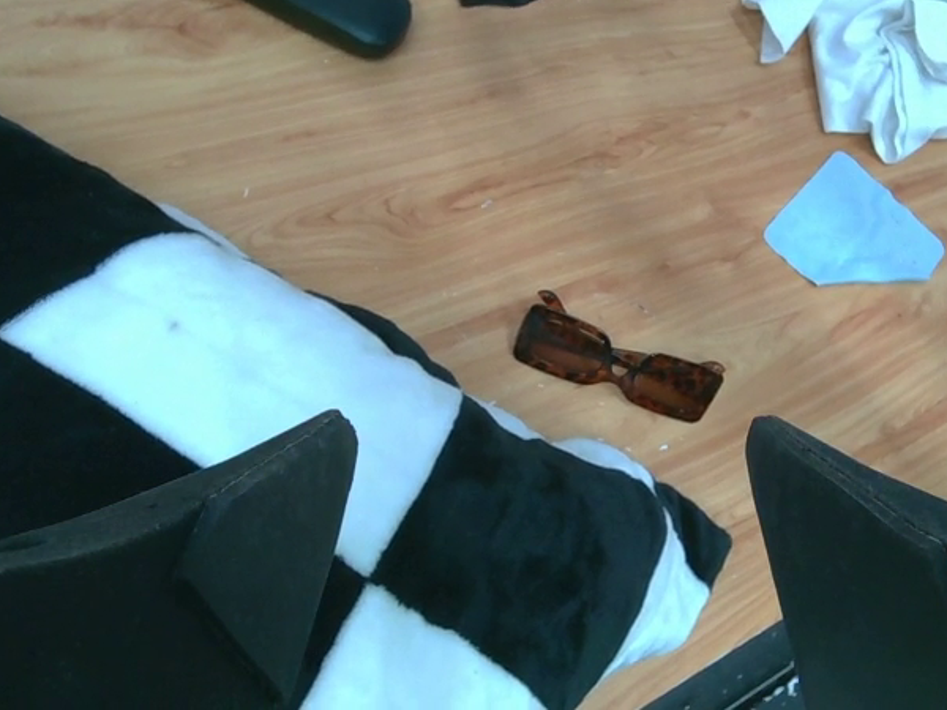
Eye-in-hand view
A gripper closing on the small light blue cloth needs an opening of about 115 millimetres.
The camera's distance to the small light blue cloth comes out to 588 millimetres.
